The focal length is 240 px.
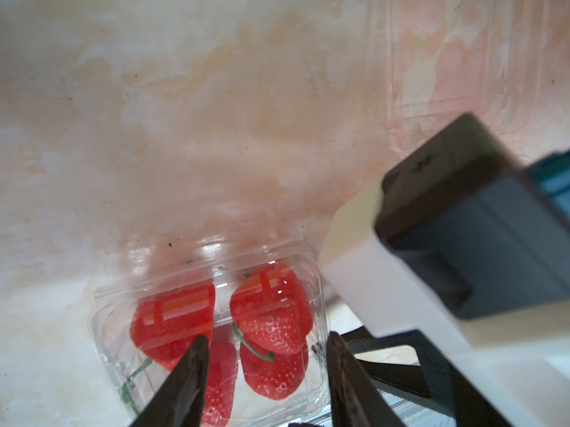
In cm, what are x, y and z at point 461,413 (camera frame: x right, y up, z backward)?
(6.9, -7.4, -10.2)

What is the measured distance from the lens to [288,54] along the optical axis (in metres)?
0.114

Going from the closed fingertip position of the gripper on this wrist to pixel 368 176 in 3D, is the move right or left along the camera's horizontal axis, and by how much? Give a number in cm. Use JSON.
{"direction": "right", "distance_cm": 5.9}

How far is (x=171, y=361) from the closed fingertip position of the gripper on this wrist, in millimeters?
43

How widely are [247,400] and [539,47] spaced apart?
0.303 m

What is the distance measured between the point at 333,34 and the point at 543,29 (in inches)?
6.01

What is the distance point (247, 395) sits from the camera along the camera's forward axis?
0.576 ft

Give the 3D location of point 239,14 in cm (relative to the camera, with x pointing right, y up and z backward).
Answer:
(-2.0, 8.1, -10.1)

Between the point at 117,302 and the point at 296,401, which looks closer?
the point at 117,302

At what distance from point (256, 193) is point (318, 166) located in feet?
0.127

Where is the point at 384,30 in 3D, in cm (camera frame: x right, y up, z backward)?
(5.1, 9.0, -12.8)

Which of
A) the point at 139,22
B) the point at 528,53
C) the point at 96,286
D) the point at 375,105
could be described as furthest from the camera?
the point at 528,53

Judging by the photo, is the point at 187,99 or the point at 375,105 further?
the point at 375,105

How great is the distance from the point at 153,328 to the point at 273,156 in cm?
9.5

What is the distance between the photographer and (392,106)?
14.4 centimetres

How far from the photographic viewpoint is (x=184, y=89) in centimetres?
10.2

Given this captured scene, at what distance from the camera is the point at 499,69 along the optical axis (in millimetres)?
164

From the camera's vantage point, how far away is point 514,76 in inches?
6.73

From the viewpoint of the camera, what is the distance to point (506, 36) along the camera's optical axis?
0.518ft

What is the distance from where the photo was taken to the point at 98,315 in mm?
118

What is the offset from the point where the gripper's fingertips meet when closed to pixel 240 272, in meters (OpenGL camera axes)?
(-0.018, 0.016, -0.046)

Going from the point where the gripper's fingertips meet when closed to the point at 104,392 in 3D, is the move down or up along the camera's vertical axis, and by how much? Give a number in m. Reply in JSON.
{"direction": "down", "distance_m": 0.050}

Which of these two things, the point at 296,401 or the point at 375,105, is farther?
the point at 296,401

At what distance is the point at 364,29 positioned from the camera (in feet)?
0.406

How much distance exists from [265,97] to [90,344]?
153 millimetres

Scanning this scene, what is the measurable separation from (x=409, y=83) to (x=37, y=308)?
8.90 inches

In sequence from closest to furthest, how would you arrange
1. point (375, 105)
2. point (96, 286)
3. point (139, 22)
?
point (139, 22) → point (96, 286) → point (375, 105)
